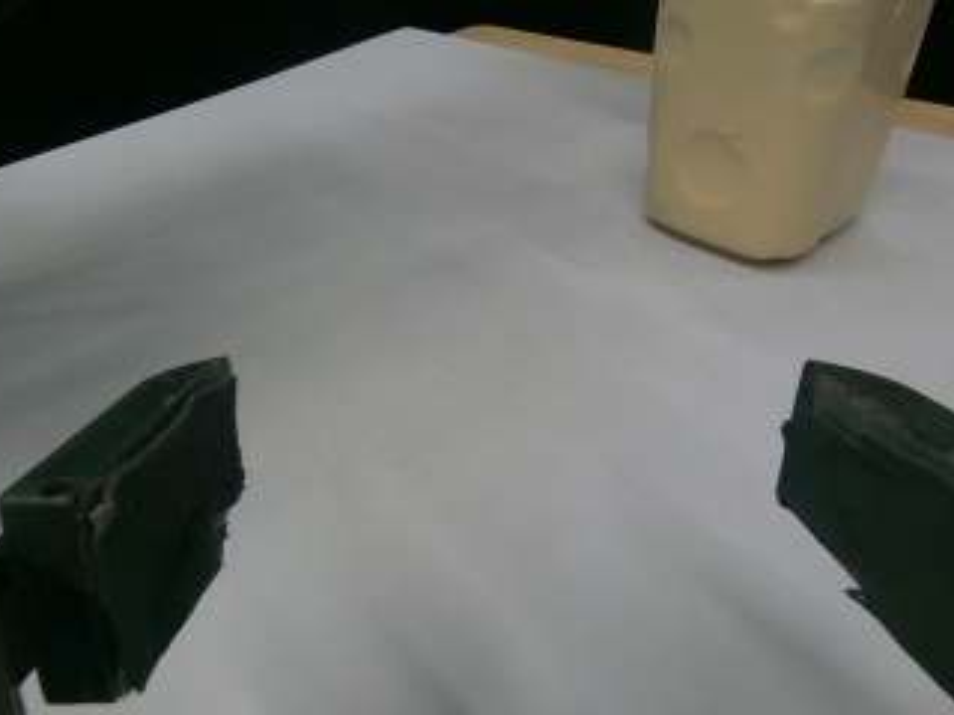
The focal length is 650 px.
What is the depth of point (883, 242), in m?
0.289
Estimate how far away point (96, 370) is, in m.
0.290
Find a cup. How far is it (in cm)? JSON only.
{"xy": [773, 120], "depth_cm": 24.0}
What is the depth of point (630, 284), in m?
0.289
